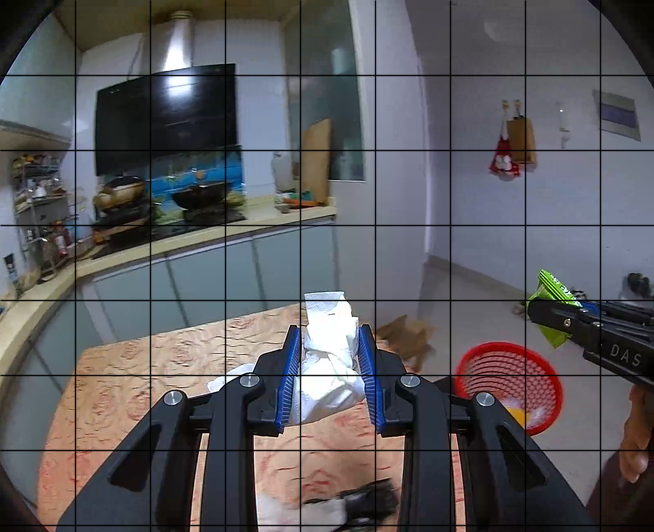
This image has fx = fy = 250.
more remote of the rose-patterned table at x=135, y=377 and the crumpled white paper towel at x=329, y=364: the rose-patterned table
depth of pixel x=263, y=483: 19 cm
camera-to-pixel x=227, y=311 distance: 101 cm
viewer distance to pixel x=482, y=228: 181 cm
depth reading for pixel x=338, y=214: 109 cm
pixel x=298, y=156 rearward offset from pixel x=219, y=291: 37 cm
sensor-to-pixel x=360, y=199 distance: 93 cm
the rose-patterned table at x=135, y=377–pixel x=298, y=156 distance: 134 cm
